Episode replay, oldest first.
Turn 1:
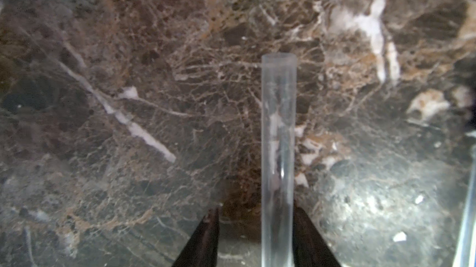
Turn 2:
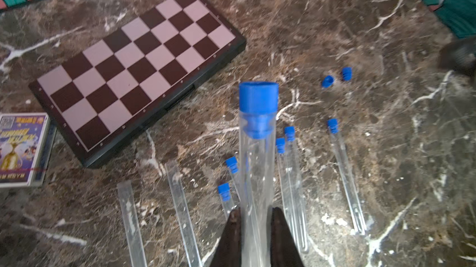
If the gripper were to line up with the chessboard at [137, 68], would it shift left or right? left
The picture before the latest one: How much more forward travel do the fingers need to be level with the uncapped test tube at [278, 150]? 0.011 meters
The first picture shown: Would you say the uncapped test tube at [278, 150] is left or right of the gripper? right
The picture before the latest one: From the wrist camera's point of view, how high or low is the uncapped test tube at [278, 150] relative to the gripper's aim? 0.030 meters up
